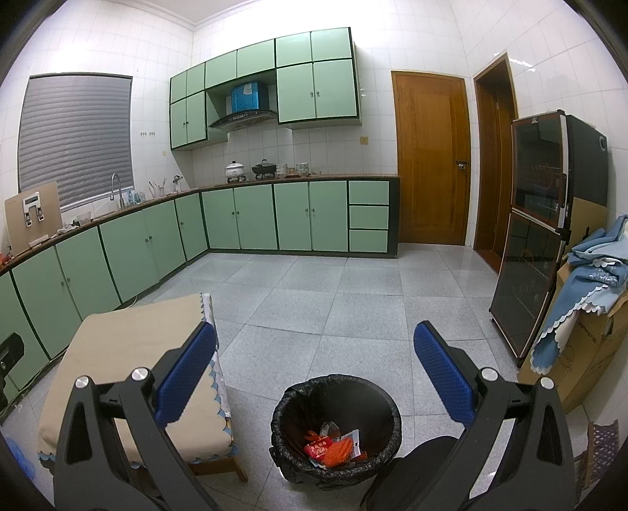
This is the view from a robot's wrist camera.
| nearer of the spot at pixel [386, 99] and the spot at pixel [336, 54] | the spot at pixel [336, 54] |
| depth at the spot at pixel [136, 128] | 1.8 meters |
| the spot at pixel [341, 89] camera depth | 1.8 meters |
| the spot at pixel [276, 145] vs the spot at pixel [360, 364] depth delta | 1.5 meters |
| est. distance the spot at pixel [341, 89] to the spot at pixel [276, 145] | 1.0 meters |
